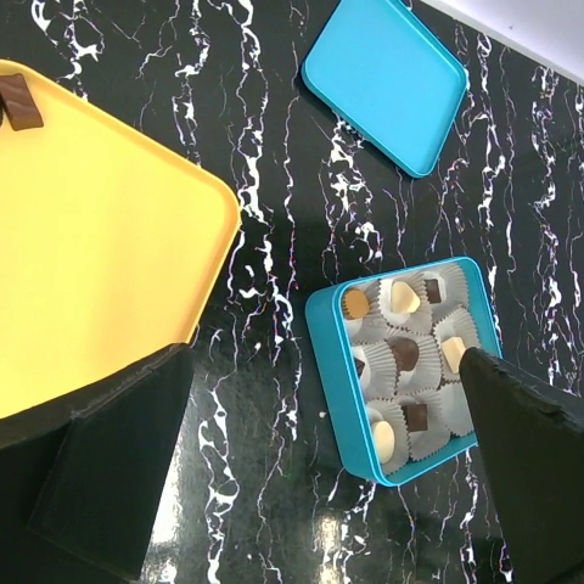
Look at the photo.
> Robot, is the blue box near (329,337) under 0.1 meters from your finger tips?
no
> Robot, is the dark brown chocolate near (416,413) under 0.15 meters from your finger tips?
no
